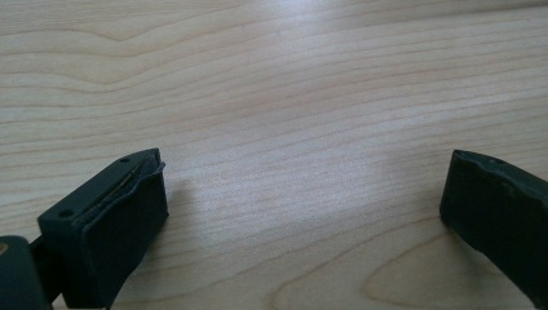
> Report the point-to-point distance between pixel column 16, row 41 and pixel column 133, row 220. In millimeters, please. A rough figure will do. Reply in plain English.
My estimate is 122 millimeters.
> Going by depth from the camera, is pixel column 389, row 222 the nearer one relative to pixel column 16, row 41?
yep
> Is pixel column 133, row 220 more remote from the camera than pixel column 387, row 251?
nope
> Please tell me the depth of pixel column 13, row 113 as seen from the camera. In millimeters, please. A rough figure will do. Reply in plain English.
Estimated at 113 millimeters.
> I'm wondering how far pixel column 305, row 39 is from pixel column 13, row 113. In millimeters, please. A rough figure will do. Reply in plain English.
About 126 millimeters apart.
